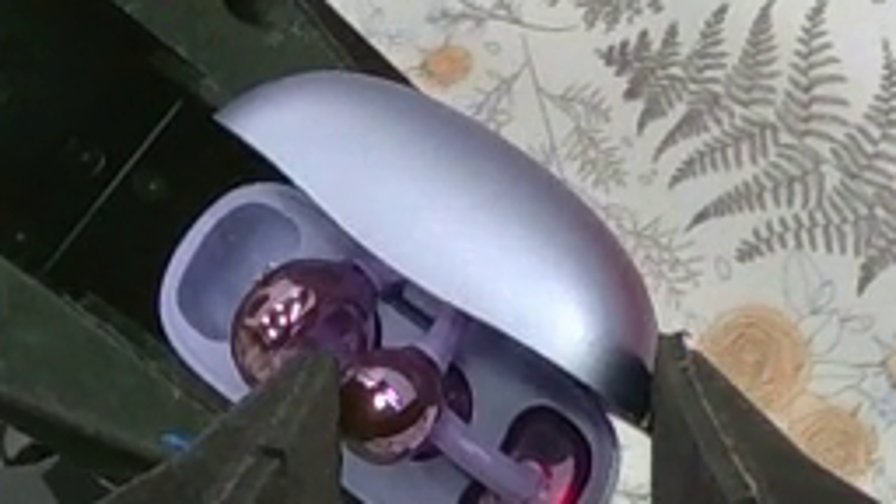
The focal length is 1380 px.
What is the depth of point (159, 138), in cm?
21.1
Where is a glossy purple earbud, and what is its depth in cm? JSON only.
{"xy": [309, 302], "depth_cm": 16.4}
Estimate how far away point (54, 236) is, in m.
0.207
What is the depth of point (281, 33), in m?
0.186
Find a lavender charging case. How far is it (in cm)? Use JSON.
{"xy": [404, 187], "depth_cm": 15.2}
